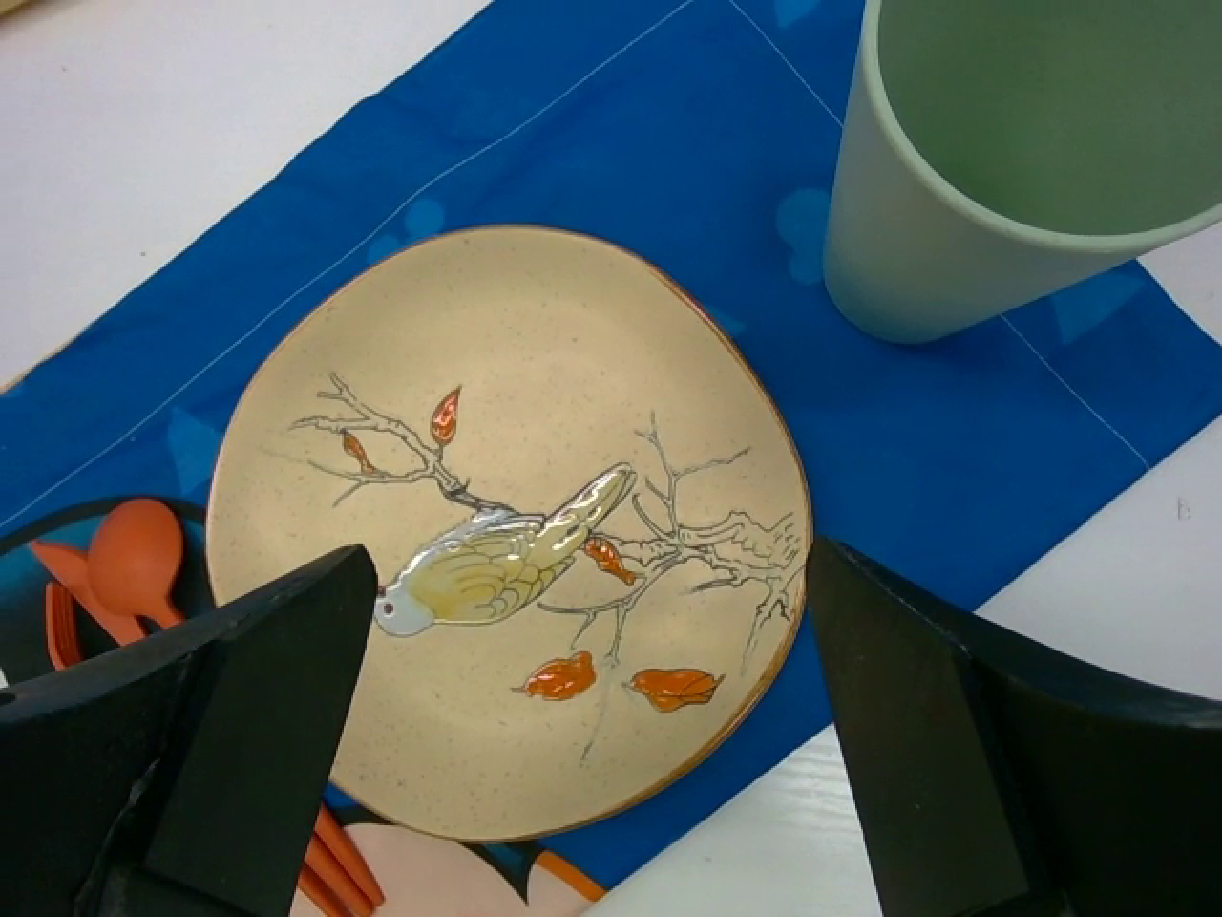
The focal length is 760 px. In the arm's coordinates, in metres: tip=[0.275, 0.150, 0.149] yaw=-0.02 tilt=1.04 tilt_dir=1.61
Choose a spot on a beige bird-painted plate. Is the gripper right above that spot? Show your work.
Beige bird-painted plate: at (562, 467)
Going straight down, the gripper lands at: (634, 574)
Offset right in the picture ≈ -0.024 m
Offset up in the picture ≈ 0.038 m
Picture right, in the arm's axes = (cos(yaw), sin(yaw)) = (cos(-0.02), sin(-0.02)) = (1.000, -0.020)
Picture up, in the arm's axes = (-sin(yaw), cos(yaw)) = (0.020, 1.000)
Move = offset right · picture right + offset up · picture up = -0.024 · (1.000, -0.020) + 0.038 · (0.020, 1.000) = (-0.023, 0.038) m
Goal = tip + move = (0.275, 0.150) + (-0.023, 0.038) = (0.252, 0.188) m
Length of the move = √((-0.023)² + 0.038²) = 0.044 m
Lined up (within 0.02 m)? 0.044 ≥ 0.02, so no
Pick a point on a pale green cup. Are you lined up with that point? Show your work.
Pale green cup: at (1033, 142)
Going straight down, the gripper lands at: (634, 574)
Offset right in the picture ≈ 0.126 m
Offset up in the picture ≈ 0.125 m
Picture right, in the arm's axes = (cos(yaw), sin(yaw)) = (cos(-0.02), sin(-0.02)) = (1.000, -0.020)
Picture up, in the arm's axes = (-sin(yaw), cos(yaw)) = (0.020, 1.000)
Move = offset right · picture right + offset up · picture up = 0.126 · (1.000, -0.020) + 0.125 · (0.020, 1.000) = (0.129, 0.122) m
Goal = tip + move = (0.275, 0.150) + (0.129, 0.122) = (0.404, 0.272) m
Length of the move = √(0.129² + 0.122²) = 0.178 m
Lined up (within 0.02 m)? 0.178 ≥ 0.02, so no
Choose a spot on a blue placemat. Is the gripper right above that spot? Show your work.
Blue placemat: at (669, 128)
Going straight down, the gripper lands at: (634, 574)
Offset right in the picture ≈ 0.017 m
Offset up in the picture ≈ 0.163 m
Picture right, in the arm's axes = (cos(yaw), sin(yaw)) = (cos(-0.02), sin(-0.02)) = (1.000, -0.020)
Picture up, in the arm's axes = (-sin(yaw), cos(yaw)) = (0.020, 1.000)
Move = offset right · picture right + offset up · picture up = 0.017 · (1.000, -0.020) + 0.163 · (0.020, 1.000) = (0.020, 0.163) m
Goal = tip + move = (0.275, 0.150) + (0.020, 0.163) = (0.295, 0.313) m
Length of the move = √(0.020² + 0.163²) = 0.164 m
Lined up (within 0.02 m)? 0.164 ≥ 0.02, so no
